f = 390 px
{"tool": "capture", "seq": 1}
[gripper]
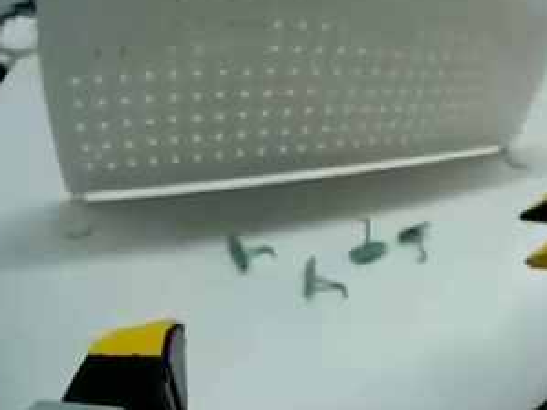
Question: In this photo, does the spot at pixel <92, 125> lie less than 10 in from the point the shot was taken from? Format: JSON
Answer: {"answer": false}

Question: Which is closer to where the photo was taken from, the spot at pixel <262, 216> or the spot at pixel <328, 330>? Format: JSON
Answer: {"answer": "spot at pixel <328, 330>"}

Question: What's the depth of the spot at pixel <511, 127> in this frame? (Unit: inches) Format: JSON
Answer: {"answer_in": 22.6}

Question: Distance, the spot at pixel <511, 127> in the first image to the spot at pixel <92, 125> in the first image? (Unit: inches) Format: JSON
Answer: {"answer_in": 25.2}

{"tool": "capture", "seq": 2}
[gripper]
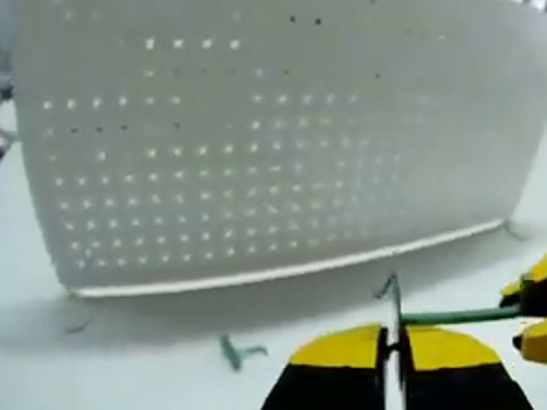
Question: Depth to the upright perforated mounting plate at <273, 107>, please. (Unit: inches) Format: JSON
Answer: {"answer_in": 14.6}

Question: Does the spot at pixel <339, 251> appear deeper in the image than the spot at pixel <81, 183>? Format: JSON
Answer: {"answer": true}

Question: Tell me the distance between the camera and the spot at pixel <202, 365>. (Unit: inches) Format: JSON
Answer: {"answer_in": 14.7}

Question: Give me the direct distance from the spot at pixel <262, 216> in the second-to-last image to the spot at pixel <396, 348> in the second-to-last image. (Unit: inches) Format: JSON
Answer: {"answer_in": 8.1}

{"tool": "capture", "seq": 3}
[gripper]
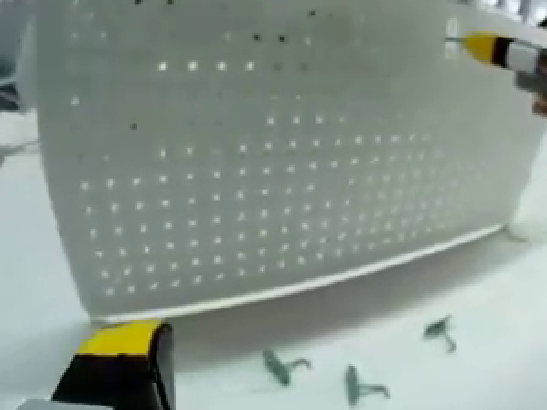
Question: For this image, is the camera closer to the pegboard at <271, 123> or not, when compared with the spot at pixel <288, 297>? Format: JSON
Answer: {"answer": true}

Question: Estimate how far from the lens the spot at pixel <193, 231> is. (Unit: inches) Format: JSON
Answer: {"answer_in": 15.5}

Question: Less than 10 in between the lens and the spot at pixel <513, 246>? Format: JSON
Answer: {"answer": false}

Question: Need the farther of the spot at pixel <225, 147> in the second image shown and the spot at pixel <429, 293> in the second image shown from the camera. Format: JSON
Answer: {"answer": "spot at pixel <429, 293> in the second image shown"}

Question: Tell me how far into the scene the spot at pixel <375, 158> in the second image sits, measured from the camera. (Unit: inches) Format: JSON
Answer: {"answer_in": 17.3}

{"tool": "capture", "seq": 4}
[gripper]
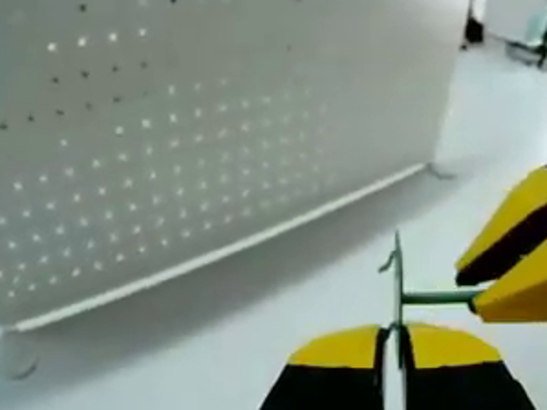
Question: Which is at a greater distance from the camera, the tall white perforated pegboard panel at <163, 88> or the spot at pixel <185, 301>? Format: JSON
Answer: {"answer": "spot at pixel <185, 301>"}

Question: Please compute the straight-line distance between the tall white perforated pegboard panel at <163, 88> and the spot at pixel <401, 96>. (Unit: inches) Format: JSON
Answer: {"answer_in": 13.5}

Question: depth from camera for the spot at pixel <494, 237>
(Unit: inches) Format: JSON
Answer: {"answer_in": 4.1}

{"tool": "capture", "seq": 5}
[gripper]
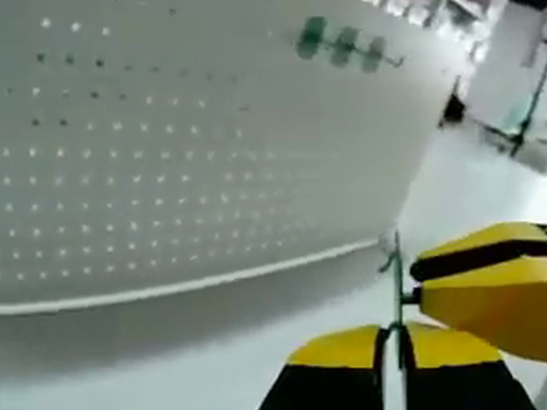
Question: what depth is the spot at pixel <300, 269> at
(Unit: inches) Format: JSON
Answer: {"answer_in": 22.1}

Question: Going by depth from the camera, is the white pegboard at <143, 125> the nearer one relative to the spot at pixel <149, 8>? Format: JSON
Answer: {"answer": false}

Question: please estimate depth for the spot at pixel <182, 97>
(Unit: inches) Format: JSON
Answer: {"answer_in": 13.1}

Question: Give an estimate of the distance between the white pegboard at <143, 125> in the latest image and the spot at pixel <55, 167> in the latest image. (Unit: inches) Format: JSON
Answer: {"answer_in": 3.5}

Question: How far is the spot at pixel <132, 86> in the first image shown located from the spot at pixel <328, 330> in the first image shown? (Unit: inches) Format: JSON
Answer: {"answer_in": 11.7}

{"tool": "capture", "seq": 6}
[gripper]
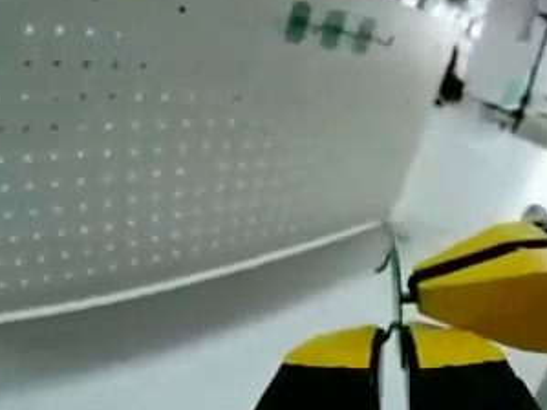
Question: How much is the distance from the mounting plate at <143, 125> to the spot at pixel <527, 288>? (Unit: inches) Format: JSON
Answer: {"answer_in": 12.7}

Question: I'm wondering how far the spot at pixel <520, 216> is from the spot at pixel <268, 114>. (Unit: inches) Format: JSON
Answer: {"answer_in": 29.3}

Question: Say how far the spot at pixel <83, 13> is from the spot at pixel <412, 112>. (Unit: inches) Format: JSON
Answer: {"answer_in": 19.3}

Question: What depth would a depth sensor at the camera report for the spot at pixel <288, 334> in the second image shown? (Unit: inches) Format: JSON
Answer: {"answer_in": 16.3}

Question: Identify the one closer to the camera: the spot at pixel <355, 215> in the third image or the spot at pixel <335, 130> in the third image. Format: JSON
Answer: {"answer": "spot at pixel <335, 130> in the third image"}

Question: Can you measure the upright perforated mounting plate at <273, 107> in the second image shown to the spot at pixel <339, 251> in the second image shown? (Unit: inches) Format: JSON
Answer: {"answer_in": 8.8}

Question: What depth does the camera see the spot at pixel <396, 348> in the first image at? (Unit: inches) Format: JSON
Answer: {"answer_in": 13.2}

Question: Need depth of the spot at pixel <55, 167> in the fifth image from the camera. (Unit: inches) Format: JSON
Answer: {"answer_in": 11.8}

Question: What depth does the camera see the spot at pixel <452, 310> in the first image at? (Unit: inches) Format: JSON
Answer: {"answer_in": 14.4}

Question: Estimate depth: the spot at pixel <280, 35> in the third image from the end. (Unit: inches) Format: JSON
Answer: {"answer_in": 13.9}

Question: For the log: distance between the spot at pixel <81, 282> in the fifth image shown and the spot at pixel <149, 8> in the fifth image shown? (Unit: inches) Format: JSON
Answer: {"answer_in": 10.8}

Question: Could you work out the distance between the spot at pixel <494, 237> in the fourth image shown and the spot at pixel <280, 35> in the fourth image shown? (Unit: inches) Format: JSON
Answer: {"answer_in": 12.3}

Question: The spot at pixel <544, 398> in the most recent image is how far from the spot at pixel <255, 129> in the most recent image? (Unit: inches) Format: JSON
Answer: {"answer_in": 18.4}

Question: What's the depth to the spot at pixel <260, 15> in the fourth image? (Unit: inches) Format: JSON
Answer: {"answer_in": 13.0}

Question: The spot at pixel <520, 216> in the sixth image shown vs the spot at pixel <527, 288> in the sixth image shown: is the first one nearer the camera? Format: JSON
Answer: {"answer": false}

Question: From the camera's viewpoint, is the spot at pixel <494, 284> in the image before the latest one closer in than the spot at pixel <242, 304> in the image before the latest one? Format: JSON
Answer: {"answer": true}

